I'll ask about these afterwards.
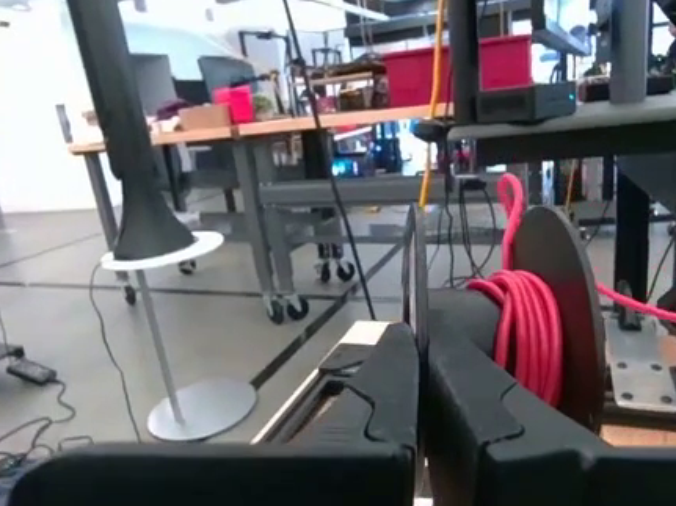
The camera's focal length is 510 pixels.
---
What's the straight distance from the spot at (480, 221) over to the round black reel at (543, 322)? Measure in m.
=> 2.08 m
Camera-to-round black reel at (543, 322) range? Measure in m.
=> 0.11 m
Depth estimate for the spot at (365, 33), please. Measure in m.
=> 5.36 m
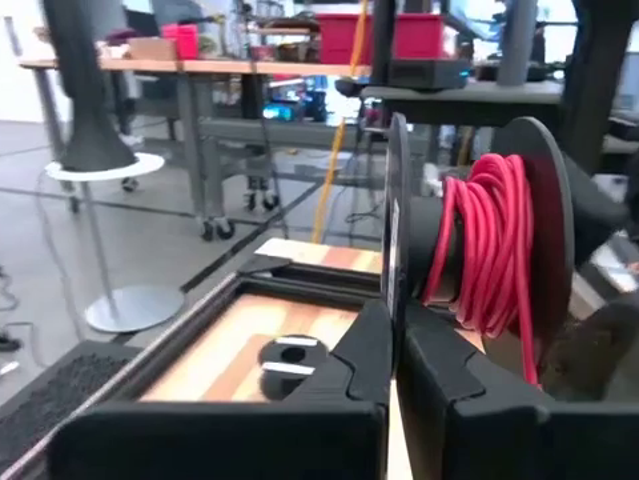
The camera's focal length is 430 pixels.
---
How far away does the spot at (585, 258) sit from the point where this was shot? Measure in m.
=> 0.14 m
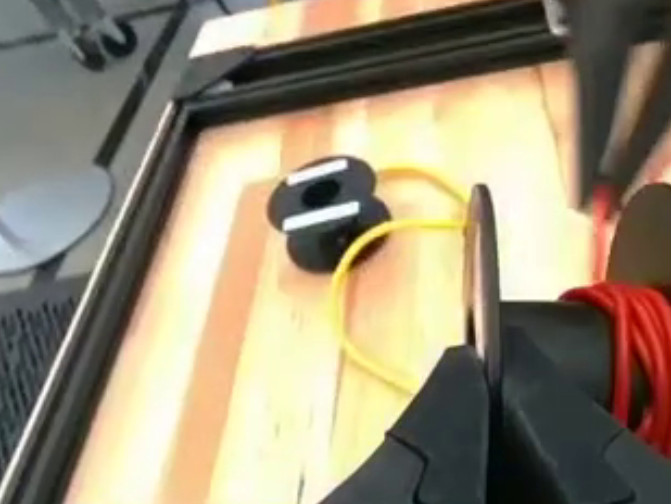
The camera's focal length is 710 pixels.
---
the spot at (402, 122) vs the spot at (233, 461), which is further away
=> the spot at (402, 122)
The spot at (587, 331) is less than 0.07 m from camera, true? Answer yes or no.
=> no
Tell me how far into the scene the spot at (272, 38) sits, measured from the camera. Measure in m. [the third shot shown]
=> 0.64 m
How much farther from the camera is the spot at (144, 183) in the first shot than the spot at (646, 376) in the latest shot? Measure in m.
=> 1.55 m
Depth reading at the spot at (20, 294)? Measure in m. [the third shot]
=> 0.80 m
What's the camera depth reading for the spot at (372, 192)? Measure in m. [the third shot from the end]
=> 2.18 m
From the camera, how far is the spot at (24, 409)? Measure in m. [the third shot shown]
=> 0.68 m
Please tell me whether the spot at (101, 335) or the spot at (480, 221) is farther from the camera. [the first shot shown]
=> the spot at (101, 335)
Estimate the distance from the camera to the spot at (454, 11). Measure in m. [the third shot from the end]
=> 0.81 m
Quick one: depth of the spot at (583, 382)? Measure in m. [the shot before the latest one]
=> 0.13 m
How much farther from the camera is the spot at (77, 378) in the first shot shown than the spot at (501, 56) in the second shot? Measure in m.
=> 1.39 m
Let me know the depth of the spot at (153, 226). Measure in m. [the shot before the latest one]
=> 2.82 m
